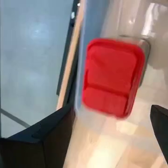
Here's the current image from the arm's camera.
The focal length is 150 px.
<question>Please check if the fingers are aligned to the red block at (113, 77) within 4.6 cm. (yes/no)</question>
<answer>yes</answer>
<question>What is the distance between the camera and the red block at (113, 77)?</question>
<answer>11.6 cm</answer>
